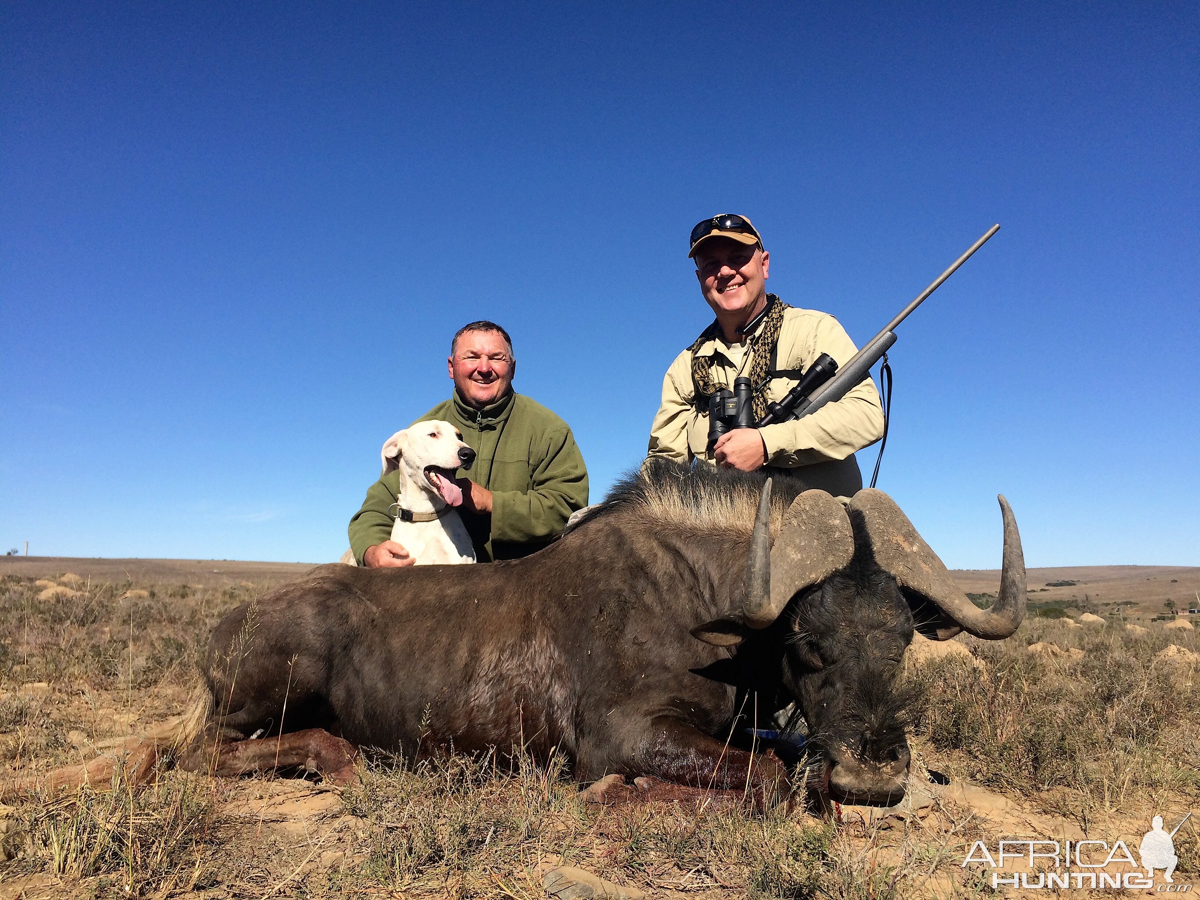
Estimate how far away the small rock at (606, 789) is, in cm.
344.1
